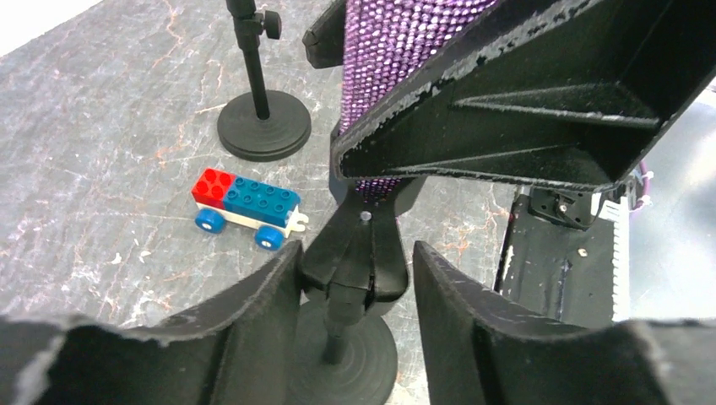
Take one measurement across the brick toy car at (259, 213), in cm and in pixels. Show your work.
Real size: about 11.2 cm
Edge pixels: (193, 195), (305, 227)
Apparent size = sqrt((305 - 193)^2 + (227 - 195)^2) = 116 px
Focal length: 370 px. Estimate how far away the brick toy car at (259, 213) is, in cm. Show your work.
Distance = focal length * real size / apparent size = 370 * 11.2 / 116 = 35.7 cm
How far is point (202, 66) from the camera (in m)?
0.519
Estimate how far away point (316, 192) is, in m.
0.415
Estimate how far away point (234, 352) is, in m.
0.065
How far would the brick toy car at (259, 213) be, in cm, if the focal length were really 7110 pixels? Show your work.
Distance = focal length * real size / apparent size = 7110 * 11.2 / 116 = 686.5 cm
